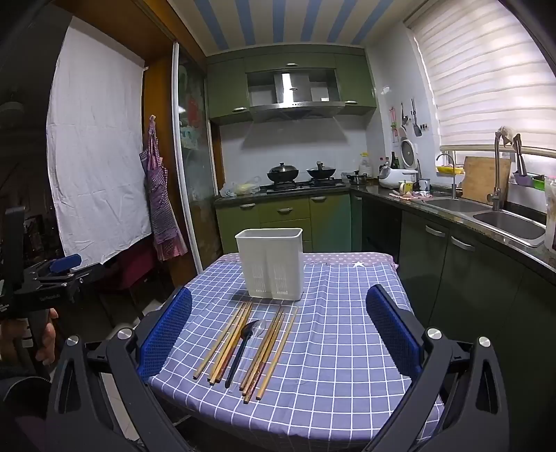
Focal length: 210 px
How much distance separates the camera from the white plastic utensil holder at (x=271, y=262)?
0.46 metres.
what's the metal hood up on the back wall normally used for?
it's used to pull away smoke, steam and smells from cooking.
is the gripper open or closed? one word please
open
Work out whether the steel range hood at (x=295, y=101) or the purple-blue checked tablecloth at (x=341, y=341) is the more distant one.
That would be the steel range hood.
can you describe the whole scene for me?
it's a kitchen with green cabinets, a dark counter and a sink by a window on the right. in the middle is a surface covered with a checked cloth, with a white container and several long thin utensils lying on it. two blue-padded gripper fingers show at the bottom, and a white sheet hangs on the left.
whether the point at (x=370, y=120) is farther from the viewer than the point at (x=144, y=307)
Write 1 for yes and 0 for no.
1
From where this photo was taken, how far away is the spot at (x=161, y=205)?
1.30 metres from the camera.
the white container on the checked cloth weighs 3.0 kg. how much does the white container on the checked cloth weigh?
it weighs 3.0 kg.
